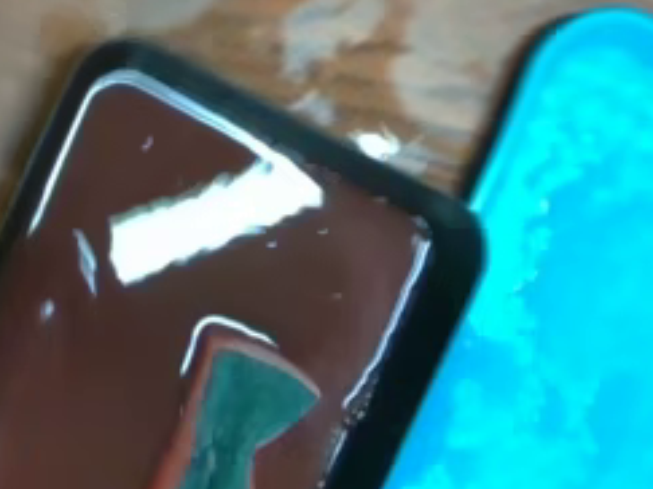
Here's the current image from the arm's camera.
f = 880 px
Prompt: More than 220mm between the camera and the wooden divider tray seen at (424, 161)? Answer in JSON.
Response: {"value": null}

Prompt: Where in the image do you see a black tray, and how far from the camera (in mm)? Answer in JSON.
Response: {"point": [108, 396], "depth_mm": 361}

